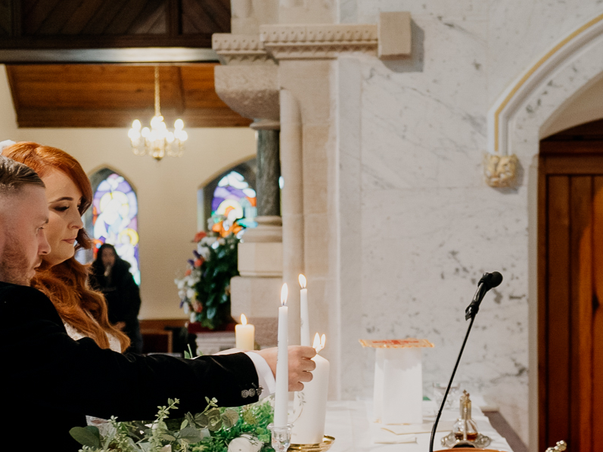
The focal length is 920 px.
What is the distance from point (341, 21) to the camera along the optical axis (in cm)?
446

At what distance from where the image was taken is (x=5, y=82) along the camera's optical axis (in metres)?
12.7

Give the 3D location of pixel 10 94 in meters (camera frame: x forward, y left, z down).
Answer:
(12.87, 3.92, -1.76)

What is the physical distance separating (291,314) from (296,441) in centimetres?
264

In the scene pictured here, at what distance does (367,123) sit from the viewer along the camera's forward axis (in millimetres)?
4447

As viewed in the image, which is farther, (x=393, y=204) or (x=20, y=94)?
(x=20, y=94)

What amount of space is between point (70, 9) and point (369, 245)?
3553mm

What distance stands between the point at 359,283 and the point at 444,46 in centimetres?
120

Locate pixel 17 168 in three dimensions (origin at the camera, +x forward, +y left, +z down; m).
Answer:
(1.85, 0.55, -0.11)

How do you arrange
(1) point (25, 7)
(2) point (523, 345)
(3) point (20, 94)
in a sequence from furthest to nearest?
(3) point (20, 94) > (1) point (25, 7) > (2) point (523, 345)

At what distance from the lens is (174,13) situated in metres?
6.88

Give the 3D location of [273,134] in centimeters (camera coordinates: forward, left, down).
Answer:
(502, 15, -49)

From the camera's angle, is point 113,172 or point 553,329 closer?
point 553,329

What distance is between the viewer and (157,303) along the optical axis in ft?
43.8

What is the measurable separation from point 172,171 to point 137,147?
1.29 meters

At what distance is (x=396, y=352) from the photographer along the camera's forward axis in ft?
10.0

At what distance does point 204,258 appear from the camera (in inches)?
273

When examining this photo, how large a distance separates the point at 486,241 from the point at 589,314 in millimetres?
871

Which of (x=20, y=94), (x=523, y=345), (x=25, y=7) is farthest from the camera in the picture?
(x=20, y=94)

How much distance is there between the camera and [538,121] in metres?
4.46

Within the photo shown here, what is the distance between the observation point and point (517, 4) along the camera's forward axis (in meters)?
4.45

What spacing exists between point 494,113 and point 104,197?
9845 millimetres
